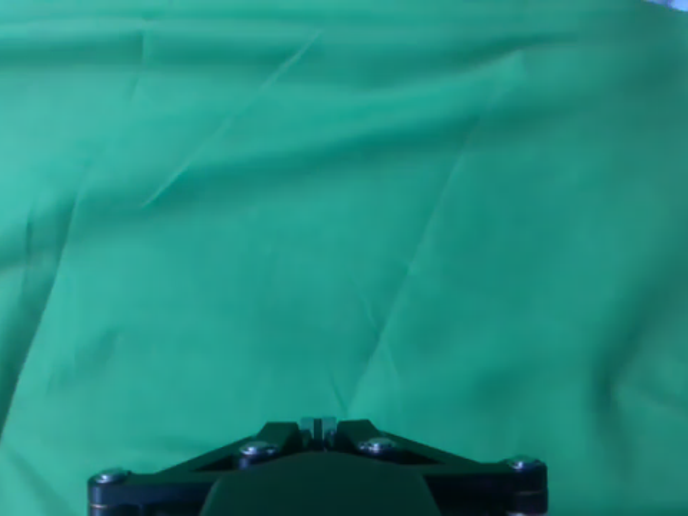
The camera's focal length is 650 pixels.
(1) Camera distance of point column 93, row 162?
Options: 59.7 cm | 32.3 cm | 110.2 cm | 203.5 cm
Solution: 32.3 cm
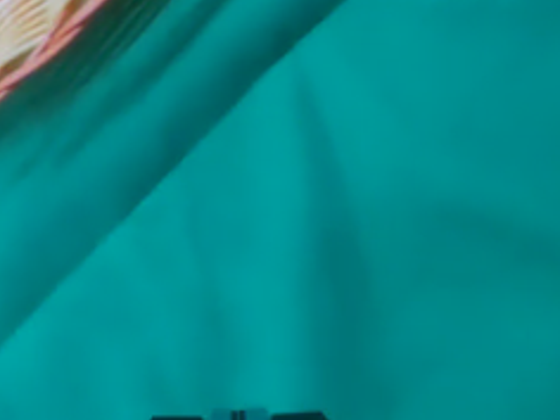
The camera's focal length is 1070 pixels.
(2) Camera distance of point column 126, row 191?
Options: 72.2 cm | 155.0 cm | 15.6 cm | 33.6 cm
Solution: 33.6 cm
